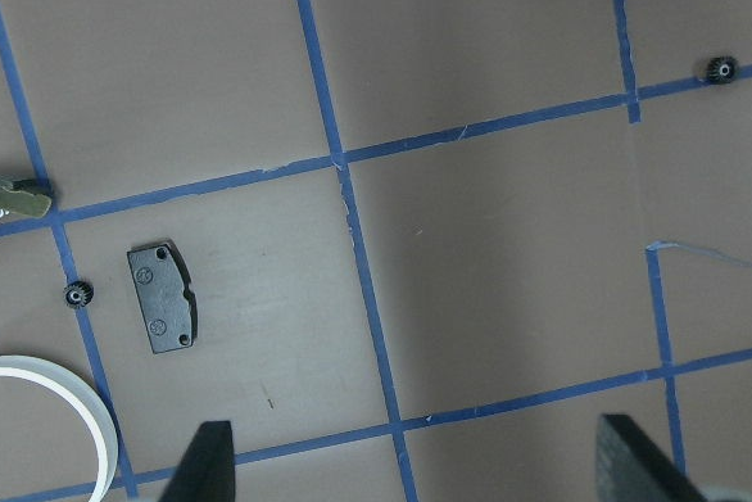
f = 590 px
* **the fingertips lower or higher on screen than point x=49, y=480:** higher
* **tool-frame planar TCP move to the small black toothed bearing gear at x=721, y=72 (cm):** 26.9 right, then 13.6 up
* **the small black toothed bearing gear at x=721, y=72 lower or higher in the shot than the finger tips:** higher
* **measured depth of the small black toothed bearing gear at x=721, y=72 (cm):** 47.1
